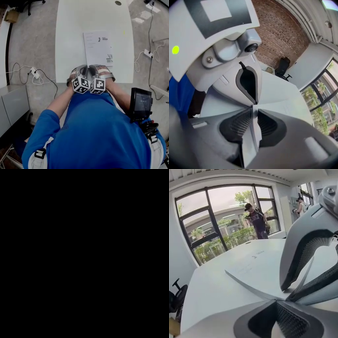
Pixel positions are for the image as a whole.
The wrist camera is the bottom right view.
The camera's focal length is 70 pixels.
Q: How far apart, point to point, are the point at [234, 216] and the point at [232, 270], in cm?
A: Estimated: 263.5 centimetres.
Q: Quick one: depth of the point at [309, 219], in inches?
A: The point at [309, 219] sits about 3.3 inches away.
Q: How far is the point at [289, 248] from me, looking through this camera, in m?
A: Maybe 0.101 metres.
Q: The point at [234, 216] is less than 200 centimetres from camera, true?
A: no
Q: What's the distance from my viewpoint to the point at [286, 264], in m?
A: The camera is 0.104 metres from the point at [286, 264].
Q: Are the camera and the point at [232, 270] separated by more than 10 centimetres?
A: yes
